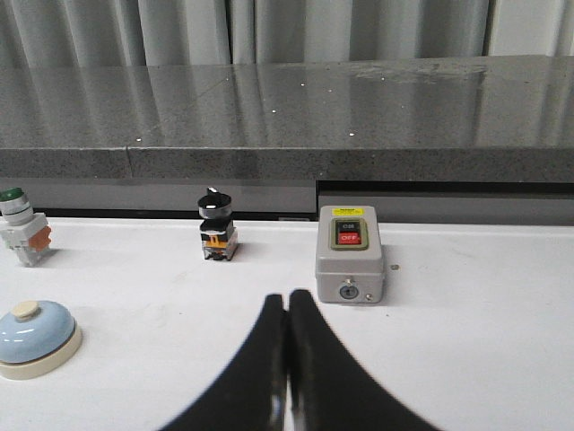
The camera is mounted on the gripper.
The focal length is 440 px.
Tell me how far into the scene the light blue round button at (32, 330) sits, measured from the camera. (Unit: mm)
336 millimeters

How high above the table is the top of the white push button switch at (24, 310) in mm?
44 millimeters

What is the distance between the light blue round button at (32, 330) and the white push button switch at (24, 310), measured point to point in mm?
18 millimeters

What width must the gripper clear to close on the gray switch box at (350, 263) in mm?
54 millimeters

